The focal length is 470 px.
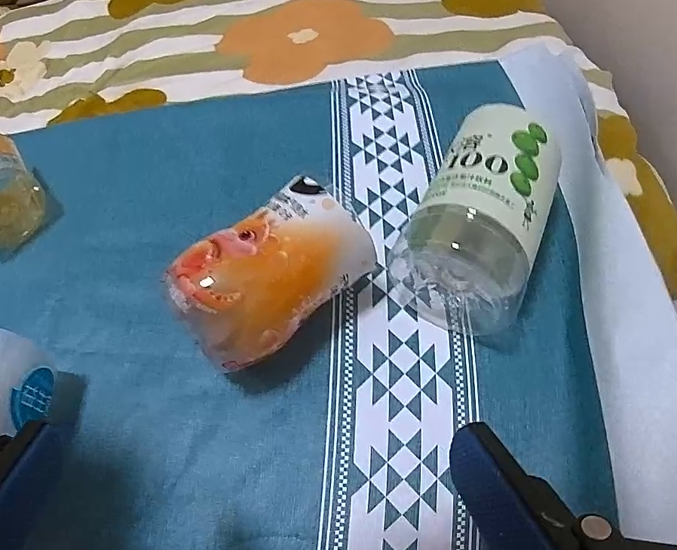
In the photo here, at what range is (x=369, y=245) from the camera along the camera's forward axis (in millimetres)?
202

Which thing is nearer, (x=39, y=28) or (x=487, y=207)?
(x=487, y=207)

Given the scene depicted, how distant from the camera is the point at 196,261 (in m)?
0.181

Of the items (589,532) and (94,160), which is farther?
(94,160)

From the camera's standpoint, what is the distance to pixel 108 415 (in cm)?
20.3

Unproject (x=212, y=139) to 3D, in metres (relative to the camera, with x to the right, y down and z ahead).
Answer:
(-0.086, -0.096, 0.306)

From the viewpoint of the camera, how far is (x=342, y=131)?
30.1 cm

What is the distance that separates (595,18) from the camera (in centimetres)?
74.2

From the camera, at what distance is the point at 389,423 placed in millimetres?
199

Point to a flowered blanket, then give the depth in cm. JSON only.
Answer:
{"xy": [289, 8], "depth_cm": 74.6}

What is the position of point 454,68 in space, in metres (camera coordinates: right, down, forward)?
(0.101, -0.167, 0.345)

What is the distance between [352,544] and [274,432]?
0.062 meters

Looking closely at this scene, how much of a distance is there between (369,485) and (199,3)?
3.026 ft

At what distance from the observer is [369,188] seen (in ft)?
0.892

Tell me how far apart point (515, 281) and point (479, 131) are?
0.247ft

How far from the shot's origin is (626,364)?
0.524ft

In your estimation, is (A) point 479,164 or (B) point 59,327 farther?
(B) point 59,327

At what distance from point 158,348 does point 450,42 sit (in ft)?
2.126
